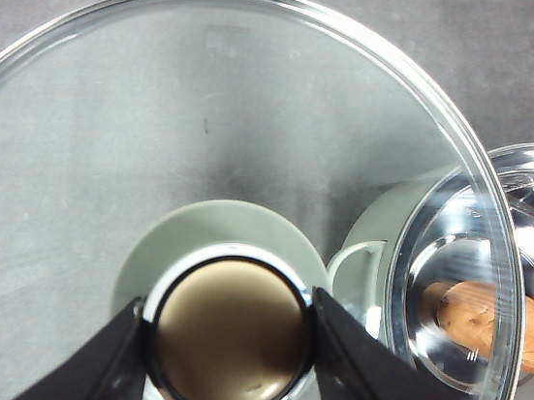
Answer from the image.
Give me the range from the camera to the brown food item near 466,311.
33.4 centimetres
